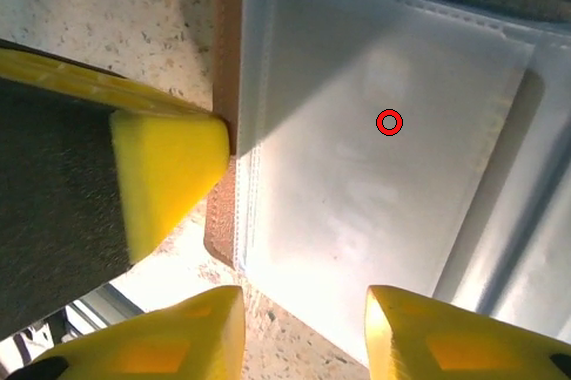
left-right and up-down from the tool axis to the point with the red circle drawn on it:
1.7 centimetres right / 3.4 centimetres up
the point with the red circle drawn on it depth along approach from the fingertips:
1.7 centimetres
